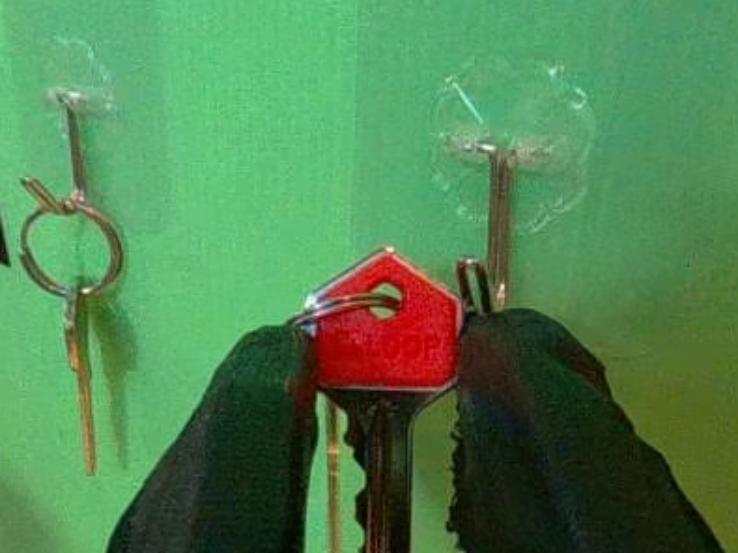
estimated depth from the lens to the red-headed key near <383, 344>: 0.108 m
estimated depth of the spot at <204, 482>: 0.069 m
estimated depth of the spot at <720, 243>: 0.091 m
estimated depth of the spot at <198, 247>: 0.146 m
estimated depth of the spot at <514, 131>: 0.103 m
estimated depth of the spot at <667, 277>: 0.096 m
